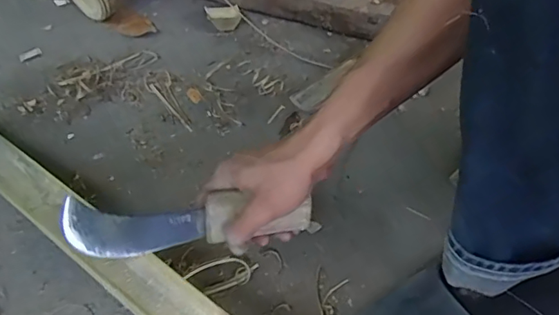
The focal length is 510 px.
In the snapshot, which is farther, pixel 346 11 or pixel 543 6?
pixel 346 11

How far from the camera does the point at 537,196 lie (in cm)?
31.4

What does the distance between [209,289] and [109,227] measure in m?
0.134

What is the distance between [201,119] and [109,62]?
6.63 inches

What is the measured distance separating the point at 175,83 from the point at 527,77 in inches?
21.48

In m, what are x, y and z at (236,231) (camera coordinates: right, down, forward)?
(-0.038, 0.064, 0.441)

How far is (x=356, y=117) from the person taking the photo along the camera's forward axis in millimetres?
442

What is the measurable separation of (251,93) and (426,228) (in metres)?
0.293

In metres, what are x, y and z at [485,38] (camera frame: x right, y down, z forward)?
(0.096, -0.056, 0.236)

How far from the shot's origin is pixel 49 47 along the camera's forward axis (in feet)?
2.395

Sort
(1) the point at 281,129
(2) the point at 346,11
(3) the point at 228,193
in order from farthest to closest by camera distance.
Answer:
(2) the point at 346,11
(1) the point at 281,129
(3) the point at 228,193

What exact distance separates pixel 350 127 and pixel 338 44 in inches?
13.89

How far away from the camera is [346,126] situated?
1.447ft

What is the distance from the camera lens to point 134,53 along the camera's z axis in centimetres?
73.3

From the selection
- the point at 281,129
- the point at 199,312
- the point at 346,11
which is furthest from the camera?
the point at 346,11

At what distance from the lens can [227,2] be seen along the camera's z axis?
80.2cm

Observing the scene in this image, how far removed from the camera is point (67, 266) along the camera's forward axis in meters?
0.546

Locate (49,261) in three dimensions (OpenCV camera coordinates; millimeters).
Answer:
(-251, 113, 551)

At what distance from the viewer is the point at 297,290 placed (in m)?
0.538

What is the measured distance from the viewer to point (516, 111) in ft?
0.835

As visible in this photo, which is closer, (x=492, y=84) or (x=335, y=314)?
(x=492, y=84)

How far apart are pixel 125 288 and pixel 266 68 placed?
0.388 m

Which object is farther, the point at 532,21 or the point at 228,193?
the point at 228,193
